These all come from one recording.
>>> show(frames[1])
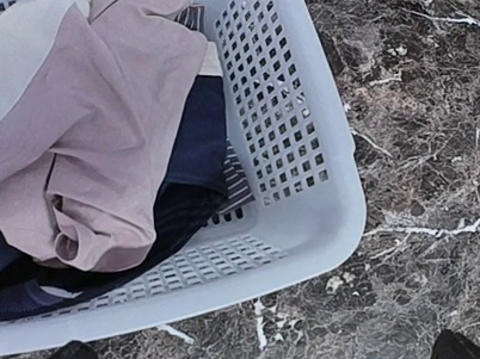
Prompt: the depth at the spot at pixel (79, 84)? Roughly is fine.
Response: From where the picture was taken, the spot at pixel (79, 84) is about 23 cm away.

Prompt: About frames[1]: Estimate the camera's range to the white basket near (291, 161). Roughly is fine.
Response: The white basket near (291, 161) lies at roughly 28 cm from the camera.

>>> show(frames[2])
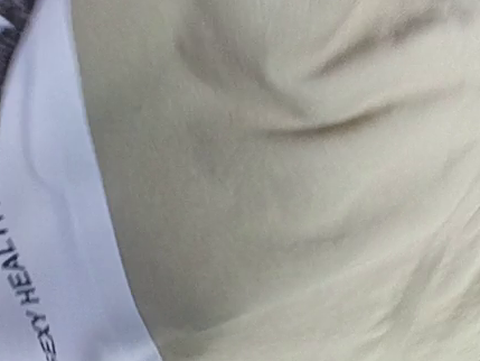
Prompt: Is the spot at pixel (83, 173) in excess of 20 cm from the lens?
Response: Nope.

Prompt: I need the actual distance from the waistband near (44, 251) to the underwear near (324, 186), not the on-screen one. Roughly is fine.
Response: Taking depth into account, the waistband near (44, 251) and the underwear near (324, 186) are 9 cm apart.

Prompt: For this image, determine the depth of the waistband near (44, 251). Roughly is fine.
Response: The waistband near (44, 251) is at a depth of 10 cm.

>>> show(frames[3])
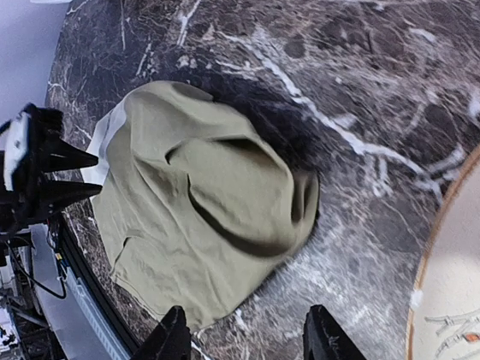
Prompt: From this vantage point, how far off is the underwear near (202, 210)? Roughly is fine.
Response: Along the camera's viewing axis, the underwear near (202, 210) is 22 cm out.

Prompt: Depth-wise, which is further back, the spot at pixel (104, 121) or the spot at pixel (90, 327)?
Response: Of the two, the spot at pixel (104, 121) and the spot at pixel (90, 327), the farther is the spot at pixel (90, 327).

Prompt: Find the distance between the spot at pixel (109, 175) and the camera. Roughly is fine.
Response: The z-distance from the camera to the spot at pixel (109, 175) is 32 cm.

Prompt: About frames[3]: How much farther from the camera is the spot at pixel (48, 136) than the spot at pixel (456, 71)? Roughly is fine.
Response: From the viewpoint, the spot at pixel (48, 136) is farther than the spot at pixel (456, 71) by approximately 8 cm.

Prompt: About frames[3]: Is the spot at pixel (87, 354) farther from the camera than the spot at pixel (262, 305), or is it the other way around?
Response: Depth comparison of the spot at pixel (87, 354) and the spot at pixel (262, 305): the farther is the spot at pixel (87, 354).

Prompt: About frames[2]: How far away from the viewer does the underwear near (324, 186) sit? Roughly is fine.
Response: The z-distance from the camera to the underwear near (324, 186) is 12 cm.

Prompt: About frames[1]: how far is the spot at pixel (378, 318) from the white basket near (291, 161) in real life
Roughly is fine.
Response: The 3D distance between the white basket near (291, 161) and the spot at pixel (378, 318) comes to 17 cm.

